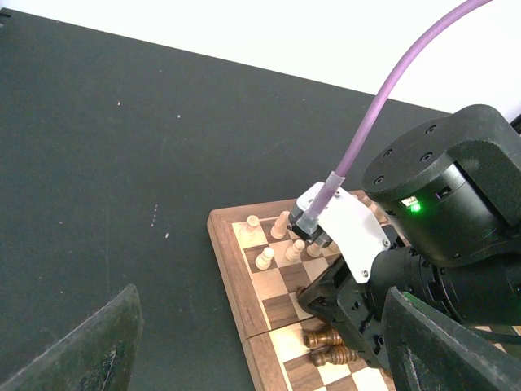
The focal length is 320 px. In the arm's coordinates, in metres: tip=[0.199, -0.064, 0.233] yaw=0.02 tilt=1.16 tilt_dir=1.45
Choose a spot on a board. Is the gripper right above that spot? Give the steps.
Board: at (270, 318)
Where the gripper would land: below the picture
Gap right in the picture ≈ 0.070 m
Gap up in the picture ≈ 0.071 m
Picture right, in the arm's axes = (cos(yaw), sin(yaw)) = (cos(0.02), sin(0.02)) = (1.000, 0.020)
Picture up, in the arm's axes = (-sin(yaw), cos(yaw)) = (-0.020, 1.000)
Move = gap right × picture right + gap up × picture up = 0.070 × (1.000, 0.020) + 0.071 × (-0.020, 1.000) = (0.069, 0.072) m
Target = tip + move = (0.199, -0.064) + (0.069, 0.072) = (0.268, 0.008) m
Distance to move = √(0.069² + 0.072²) = 0.100 m
Lined up (within 0.02 m)? 0.100 ≥ 0.02, so no
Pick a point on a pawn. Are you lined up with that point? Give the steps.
Pawn: at (263, 261)
Where the gripper would land: below the picture
Gap right in the picture ≈ 0.058 m
Gap up in the picture ≈ 0.124 m
Picture right, in the arm's axes = (cos(yaw), sin(yaw)) = (cos(0.02), sin(0.02)) = (1.000, 0.020)
Picture up, in the arm's axes = (-sin(yaw), cos(yaw)) = (-0.020, 1.000)
Move = gap right × picture right + gap up × picture up = 0.058 × (1.000, 0.020) + 0.124 × (-0.020, 1.000) = (0.056, 0.125) m
Target = tip + move = (0.199, -0.064) + (0.056, 0.125) = (0.255, 0.061) m
Distance to move = √(0.056² + 0.125²) = 0.137 m
Lined up (within 0.02 m)? 0.137 ≥ 0.02, so no
